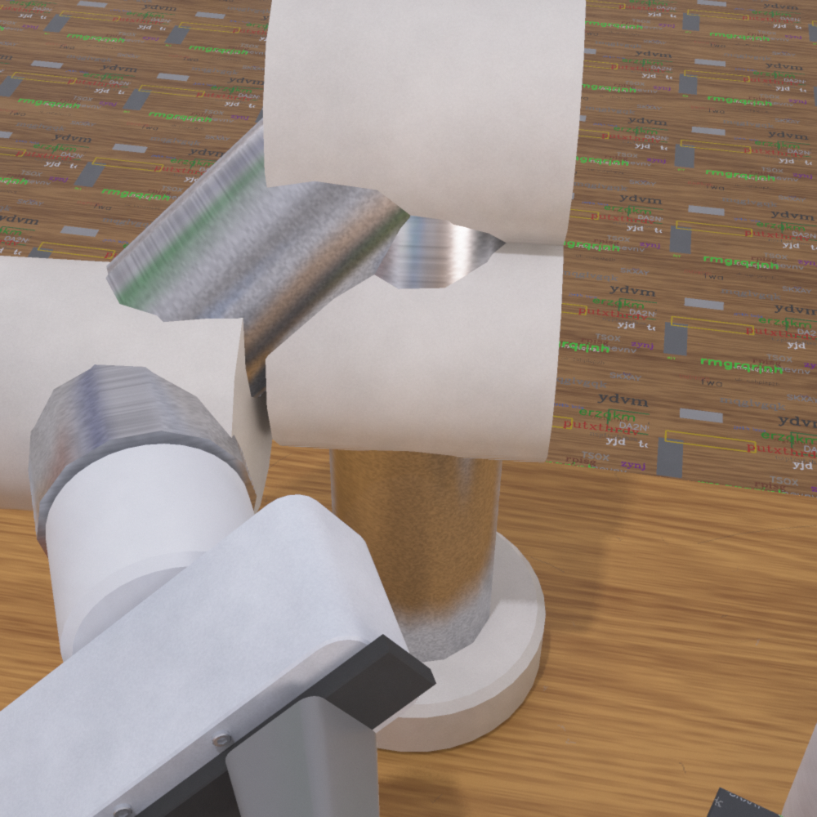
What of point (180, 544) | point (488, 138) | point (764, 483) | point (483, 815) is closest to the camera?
point (180, 544)

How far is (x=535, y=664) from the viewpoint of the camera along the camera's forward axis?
60.3 cm

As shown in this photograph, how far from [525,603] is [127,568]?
276 mm

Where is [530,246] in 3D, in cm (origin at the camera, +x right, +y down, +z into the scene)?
(4.3, -5.7, 46.2)

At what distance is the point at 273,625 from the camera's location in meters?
0.34

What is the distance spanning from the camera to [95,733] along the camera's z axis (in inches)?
14.06

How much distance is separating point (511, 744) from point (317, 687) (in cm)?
28.3

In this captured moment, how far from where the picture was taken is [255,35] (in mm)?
2357

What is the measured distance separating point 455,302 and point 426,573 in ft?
0.45

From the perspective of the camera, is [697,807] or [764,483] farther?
[764,483]

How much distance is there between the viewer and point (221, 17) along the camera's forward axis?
2405mm

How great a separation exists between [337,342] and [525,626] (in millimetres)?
204

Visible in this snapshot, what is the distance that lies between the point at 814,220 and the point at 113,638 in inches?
69.46

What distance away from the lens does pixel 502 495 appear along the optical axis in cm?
70.6

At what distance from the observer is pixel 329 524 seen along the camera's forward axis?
368 millimetres

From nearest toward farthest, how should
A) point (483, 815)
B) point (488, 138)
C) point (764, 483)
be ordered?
point (488, 138) → point (483, 815) → point (764, 483)

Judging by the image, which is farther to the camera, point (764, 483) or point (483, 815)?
point (764, 483)

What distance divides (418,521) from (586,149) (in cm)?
166.5

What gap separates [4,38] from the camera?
7.680 ft

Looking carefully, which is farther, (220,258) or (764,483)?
(764,483)

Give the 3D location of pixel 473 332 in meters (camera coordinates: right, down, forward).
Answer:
(0.022, -0.026, 0.452)

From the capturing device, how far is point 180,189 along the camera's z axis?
6.586ft

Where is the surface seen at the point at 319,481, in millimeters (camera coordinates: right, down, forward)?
(-48, 39, 712)
